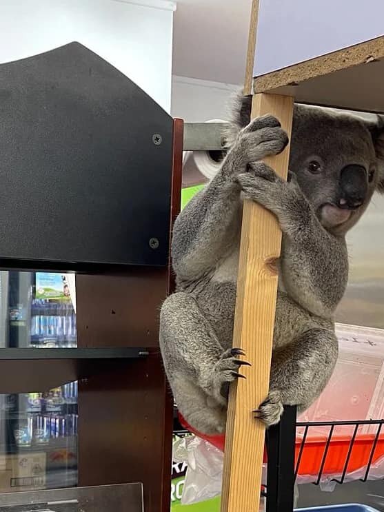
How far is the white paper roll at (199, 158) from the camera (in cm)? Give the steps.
Edge pixels: (205, 121), (201, 184)
True size ≈ 12.6 cm
Size in the image = √((205 - 201)² + (184 - 121)²) = 63 px
Focal length ≈ 590 px
Depth = focal length × true size / size in the image = 590 × 12.6 / 63 = 118.0 cm
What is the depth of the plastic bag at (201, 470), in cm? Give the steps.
Edge pixels: (190, 434), (190, 506)
True size ≈ 16.2 cm
Size in the image = 506 - 434 = 72 px
Depth = focal length × true size / size in the image = 590 × 16.2 / 72 = 132.8 cm
